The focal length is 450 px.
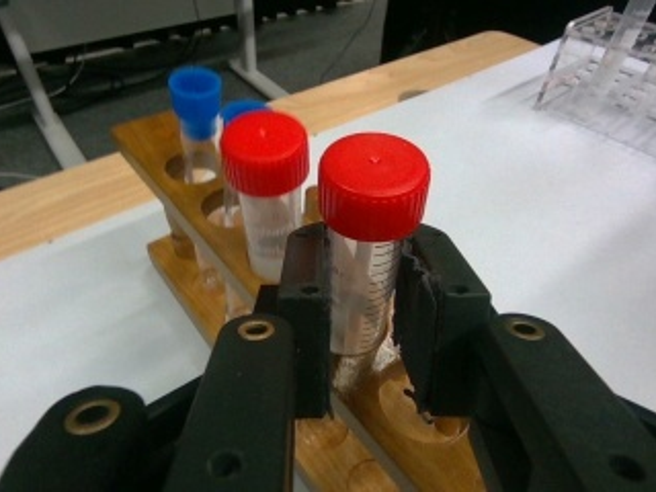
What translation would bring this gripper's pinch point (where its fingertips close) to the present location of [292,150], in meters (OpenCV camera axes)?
(-0.016, -0.029, -0.012)

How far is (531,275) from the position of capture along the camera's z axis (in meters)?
0.259

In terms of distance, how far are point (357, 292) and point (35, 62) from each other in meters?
2.101

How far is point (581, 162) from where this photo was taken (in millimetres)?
347

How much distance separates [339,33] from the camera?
2204 mm

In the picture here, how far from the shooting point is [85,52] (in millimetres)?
1782

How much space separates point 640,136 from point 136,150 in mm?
377

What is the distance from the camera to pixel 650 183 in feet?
1.092

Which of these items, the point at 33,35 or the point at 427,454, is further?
the point at 33,35

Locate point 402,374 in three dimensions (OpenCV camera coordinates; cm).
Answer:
(1.7, 2.9, 10.0)

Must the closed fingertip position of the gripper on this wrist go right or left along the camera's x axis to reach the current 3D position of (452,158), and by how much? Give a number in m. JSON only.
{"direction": "right", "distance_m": 0.086}

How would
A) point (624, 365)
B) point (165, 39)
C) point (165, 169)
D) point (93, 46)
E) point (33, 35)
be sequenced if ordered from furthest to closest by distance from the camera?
point (165, 39) → point (93, 46) → point (33, 35) → point (624, 365) → point (165, 169)

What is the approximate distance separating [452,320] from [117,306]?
20.1cm

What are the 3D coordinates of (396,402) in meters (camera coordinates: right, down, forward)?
(0.015, 0.034, 0.096)

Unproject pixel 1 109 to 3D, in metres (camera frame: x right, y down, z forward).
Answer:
(-1.141, -0.475, 1.525)

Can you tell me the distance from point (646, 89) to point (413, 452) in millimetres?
369

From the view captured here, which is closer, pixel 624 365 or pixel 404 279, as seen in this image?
pixel 404 279

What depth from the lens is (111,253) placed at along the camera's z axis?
0.831 ft

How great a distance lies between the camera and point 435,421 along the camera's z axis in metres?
0.094

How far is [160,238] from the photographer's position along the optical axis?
9.55 inches

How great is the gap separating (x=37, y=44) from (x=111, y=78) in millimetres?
400

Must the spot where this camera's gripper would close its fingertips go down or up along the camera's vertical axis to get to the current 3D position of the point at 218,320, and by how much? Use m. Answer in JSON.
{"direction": "down", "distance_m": 0.027}

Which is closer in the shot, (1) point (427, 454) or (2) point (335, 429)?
(1) point (427, 454)

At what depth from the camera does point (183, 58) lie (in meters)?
1.886

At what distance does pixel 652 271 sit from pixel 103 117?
1655 mm

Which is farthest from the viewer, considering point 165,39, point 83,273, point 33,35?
point 165,39

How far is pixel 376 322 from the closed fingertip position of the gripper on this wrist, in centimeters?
1.8
